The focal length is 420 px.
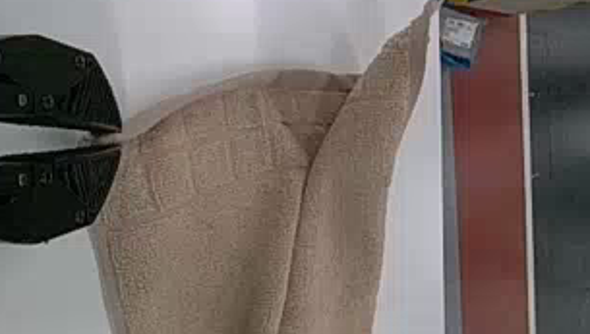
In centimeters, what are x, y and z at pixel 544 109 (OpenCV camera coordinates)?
(163.4, -38.7, 286.1)

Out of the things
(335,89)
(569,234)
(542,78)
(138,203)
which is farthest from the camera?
(569,234)

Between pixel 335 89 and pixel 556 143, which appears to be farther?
pixel 556 143

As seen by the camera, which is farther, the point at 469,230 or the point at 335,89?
the point at 469,230

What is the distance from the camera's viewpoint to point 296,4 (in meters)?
0.29

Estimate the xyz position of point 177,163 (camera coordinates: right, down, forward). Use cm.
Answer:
(-6.5, -0.2, 22.4)

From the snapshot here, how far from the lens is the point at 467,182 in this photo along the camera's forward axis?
217.3 centimetres

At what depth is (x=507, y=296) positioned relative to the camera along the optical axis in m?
2.56

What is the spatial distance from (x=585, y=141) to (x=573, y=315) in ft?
4.40

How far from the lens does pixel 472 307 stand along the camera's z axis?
2267mm

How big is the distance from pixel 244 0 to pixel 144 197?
5.45 inches

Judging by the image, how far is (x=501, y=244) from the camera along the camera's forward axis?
2485 millimetres

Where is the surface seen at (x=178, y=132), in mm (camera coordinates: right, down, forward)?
(-64, -19, 225)

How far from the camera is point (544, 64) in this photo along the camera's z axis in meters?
2.84

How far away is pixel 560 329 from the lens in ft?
10.52

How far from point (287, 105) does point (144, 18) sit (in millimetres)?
103

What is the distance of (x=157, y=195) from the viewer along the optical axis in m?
0.22

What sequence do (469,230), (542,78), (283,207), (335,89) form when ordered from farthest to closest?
(542,78), (469,230), (335,89), (283,207)

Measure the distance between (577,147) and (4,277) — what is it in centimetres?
391.5

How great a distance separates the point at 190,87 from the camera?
238mm

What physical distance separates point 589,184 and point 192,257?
4138 mm

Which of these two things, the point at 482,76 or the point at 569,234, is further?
the point at 569,234

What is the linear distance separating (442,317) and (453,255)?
1.80 meters
